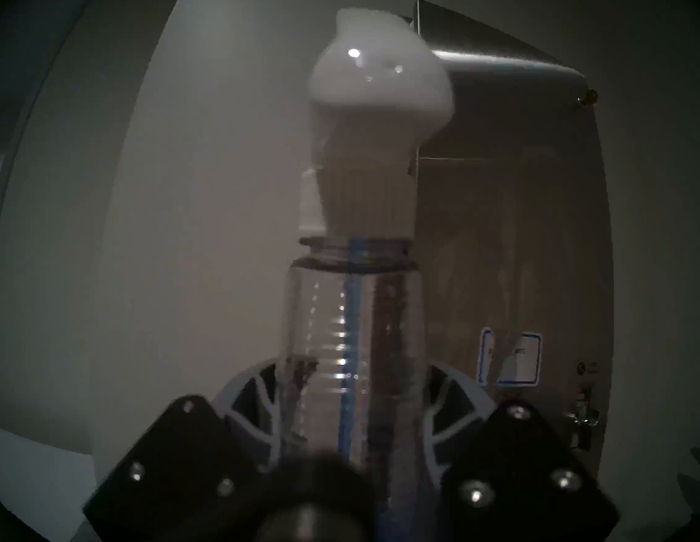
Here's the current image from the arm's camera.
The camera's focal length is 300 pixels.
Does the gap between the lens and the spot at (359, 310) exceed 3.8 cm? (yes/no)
Yes

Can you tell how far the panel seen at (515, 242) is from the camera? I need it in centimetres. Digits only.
31.4

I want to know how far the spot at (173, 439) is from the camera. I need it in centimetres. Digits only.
6.6

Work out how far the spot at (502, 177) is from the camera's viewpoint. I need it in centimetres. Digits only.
31.9

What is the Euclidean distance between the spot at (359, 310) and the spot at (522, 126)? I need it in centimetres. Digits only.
37.8

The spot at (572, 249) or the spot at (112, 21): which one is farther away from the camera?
spot at (112, 21)

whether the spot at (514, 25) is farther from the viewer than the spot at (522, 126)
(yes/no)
Yes

